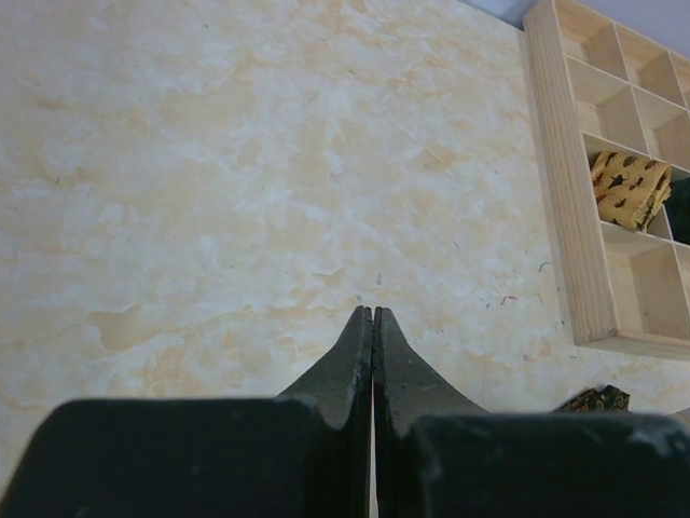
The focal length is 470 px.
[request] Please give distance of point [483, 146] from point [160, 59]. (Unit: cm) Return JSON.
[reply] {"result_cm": 31.7}
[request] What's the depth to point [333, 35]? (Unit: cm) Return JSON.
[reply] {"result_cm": 46.4}
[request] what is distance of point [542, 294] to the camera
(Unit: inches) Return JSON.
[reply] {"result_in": 17.5}
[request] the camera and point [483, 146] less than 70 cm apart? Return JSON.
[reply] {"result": true}
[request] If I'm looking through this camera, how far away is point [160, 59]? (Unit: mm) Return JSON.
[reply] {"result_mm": 381}
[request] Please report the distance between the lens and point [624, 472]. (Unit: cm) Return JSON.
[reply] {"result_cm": 3.0}
